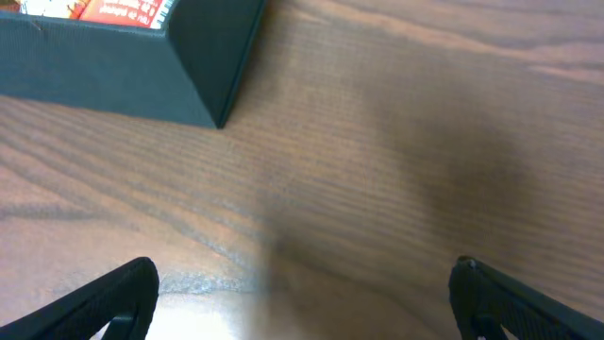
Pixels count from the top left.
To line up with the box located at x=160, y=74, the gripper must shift left.
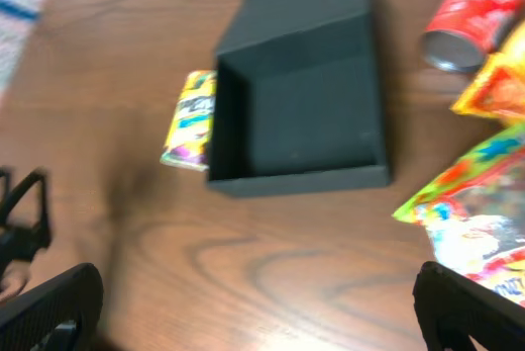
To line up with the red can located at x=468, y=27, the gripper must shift right.
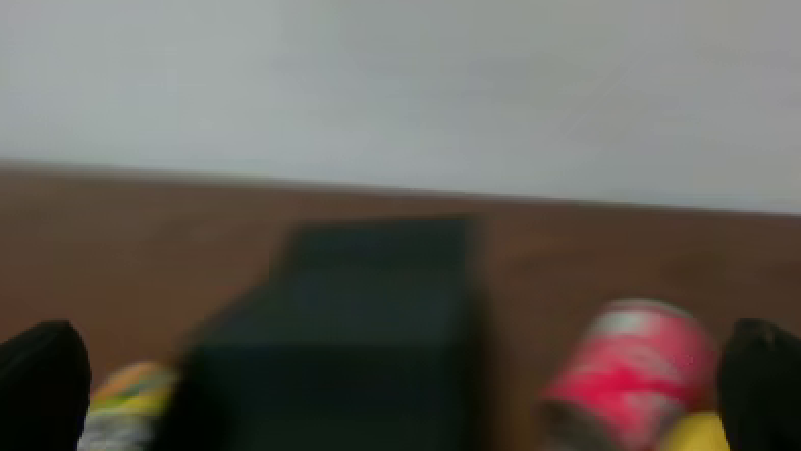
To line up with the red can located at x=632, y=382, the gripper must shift right.
